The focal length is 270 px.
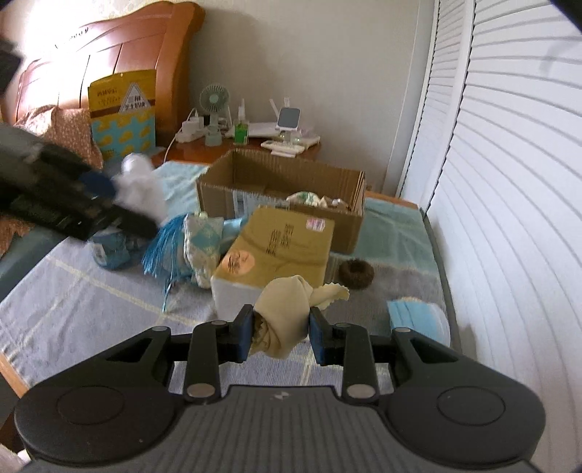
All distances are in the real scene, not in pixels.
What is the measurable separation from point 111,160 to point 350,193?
0.819 metres

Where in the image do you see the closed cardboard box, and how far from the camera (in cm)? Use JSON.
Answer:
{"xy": [280, 243], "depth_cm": 26.6}

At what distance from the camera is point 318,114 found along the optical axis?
92.5cm

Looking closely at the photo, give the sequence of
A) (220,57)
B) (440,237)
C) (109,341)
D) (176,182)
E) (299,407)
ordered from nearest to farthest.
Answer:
1. (299,407)
2. (109,341)
3. (440,237)
4. (176,182)
5. (220,57)

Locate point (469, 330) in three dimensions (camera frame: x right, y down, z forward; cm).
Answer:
(21.4, 9.2, 24.8)

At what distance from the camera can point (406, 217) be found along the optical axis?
0.446 meters

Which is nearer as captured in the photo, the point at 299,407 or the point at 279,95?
the point at 299,407

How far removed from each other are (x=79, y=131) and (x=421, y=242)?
101.9 centimetres

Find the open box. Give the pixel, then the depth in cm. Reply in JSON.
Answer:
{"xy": [284, 181], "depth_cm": 45.6}

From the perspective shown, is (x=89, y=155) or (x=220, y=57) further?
(x=220, y=57)

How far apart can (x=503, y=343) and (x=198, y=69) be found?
4.031ft

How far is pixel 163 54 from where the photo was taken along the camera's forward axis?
0.743m

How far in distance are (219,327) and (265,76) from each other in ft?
3.410

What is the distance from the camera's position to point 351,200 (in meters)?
0.443

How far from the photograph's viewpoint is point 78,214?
0.093 meters

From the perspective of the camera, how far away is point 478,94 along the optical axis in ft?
0.926

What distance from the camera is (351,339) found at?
0.083 meters

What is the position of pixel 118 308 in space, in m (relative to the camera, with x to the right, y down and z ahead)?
(-0.183, 0.065, 0.260)

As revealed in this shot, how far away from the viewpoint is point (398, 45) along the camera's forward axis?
0.682 metres
